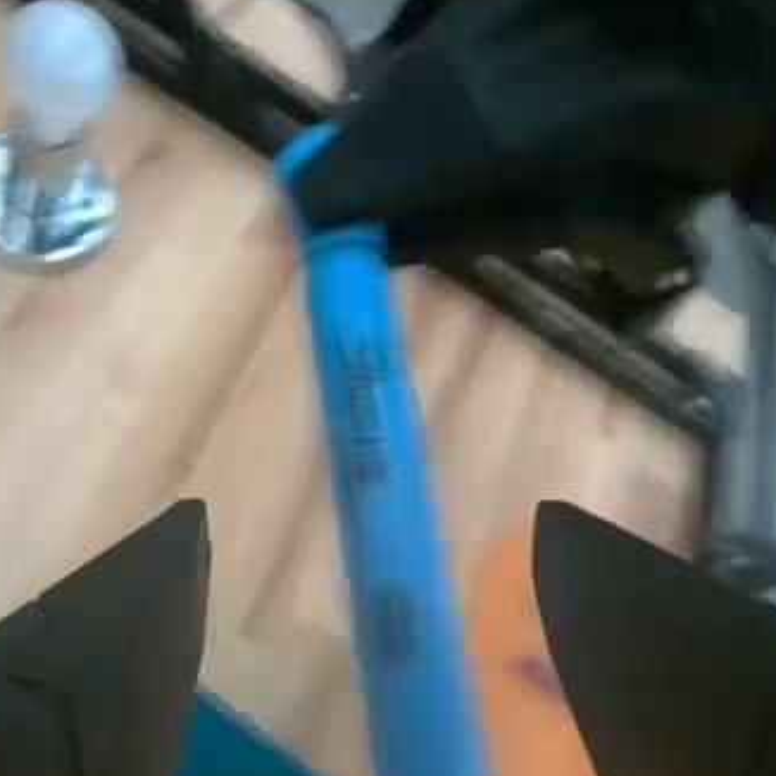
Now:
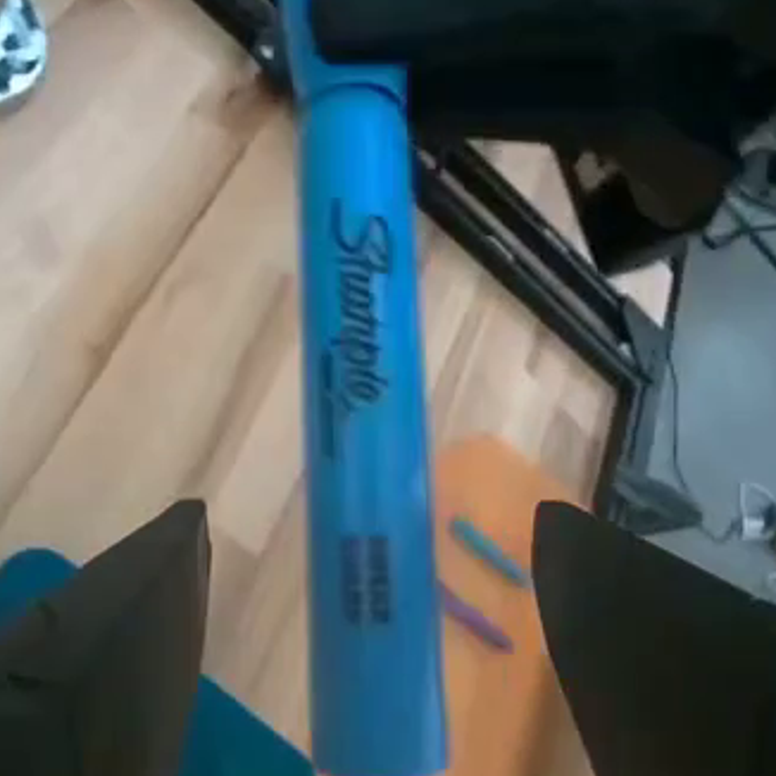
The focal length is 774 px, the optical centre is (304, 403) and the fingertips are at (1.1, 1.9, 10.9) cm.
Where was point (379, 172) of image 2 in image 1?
[367, 305]
